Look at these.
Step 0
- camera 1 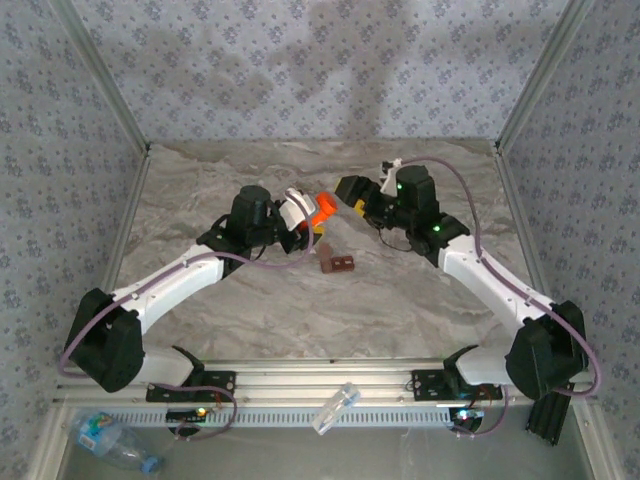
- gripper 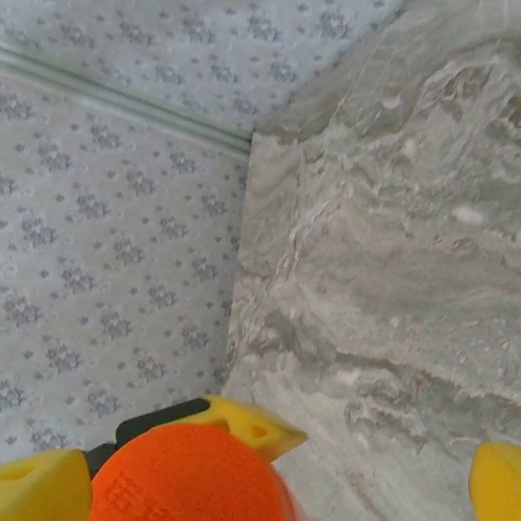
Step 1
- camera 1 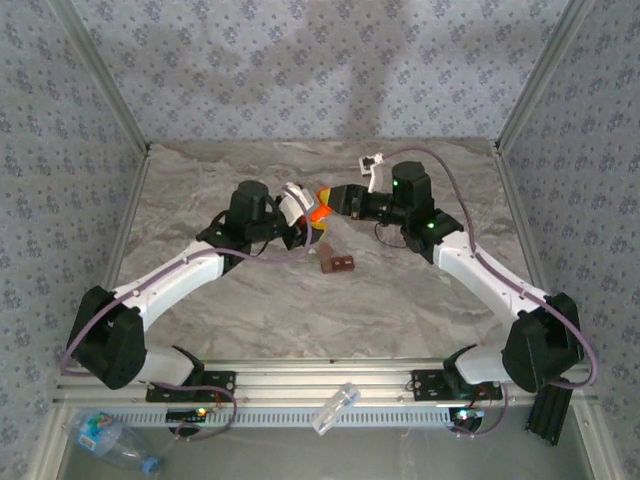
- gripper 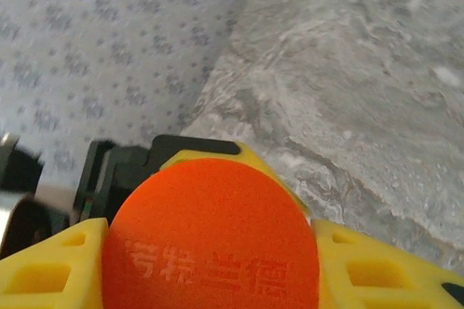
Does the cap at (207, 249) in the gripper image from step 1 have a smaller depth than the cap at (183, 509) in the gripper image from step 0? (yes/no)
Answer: yes
